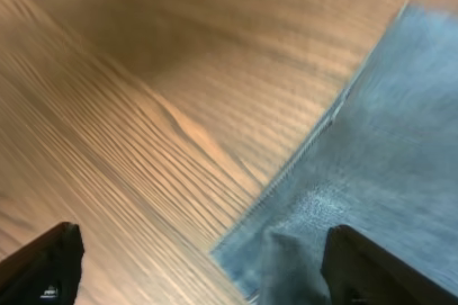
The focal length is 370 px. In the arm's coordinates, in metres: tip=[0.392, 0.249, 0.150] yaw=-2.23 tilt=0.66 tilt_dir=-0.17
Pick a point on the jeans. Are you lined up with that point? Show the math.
Jeans: at (442, 134)
Spot straight below the gripper: (286, 193)
Gap right in the image ≈ 0.095 m
Gap up in the image ≈ 0.038 m
Image right, in the arm's axes = (cos(yaw), sin(yaw)) = (cos(-2.23), sin(-2.23)) = (-0.612, -0.790)
Image up, in the arm's axes = (-sin(yaw), cos(yaw)) = (0.790, -0.612)
Move = gap right × image right + gap up × image up = 0.095 × (-0.612, -0.790) + 0.038 × (0.790, -0.612) = (-0.028, -0.098) m
Target = tip + move = (0.392, 0.249) + (-0.028, -0.098) = (0.364, 0.151) m
Length of the move = √((-0.028)² + (-0.098)²) = 0.102 m
Lined up (within 0.02 m)? 0.102 ≥ 0.02, so no
